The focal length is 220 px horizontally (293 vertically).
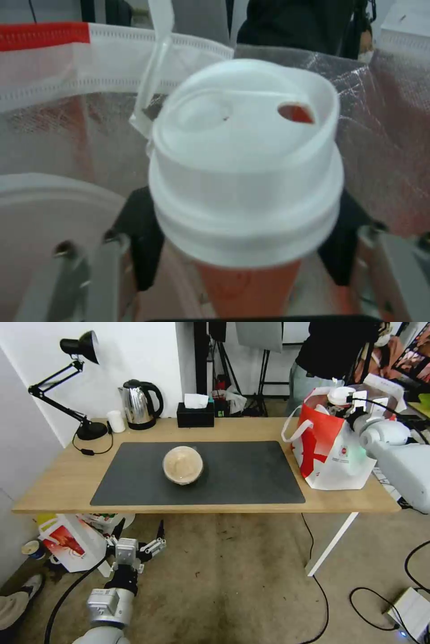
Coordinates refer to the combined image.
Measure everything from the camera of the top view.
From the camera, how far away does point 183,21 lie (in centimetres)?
157.0

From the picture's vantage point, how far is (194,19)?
1470 millimetres

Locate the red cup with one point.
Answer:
[244,286]

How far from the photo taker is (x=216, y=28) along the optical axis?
4.469 feet
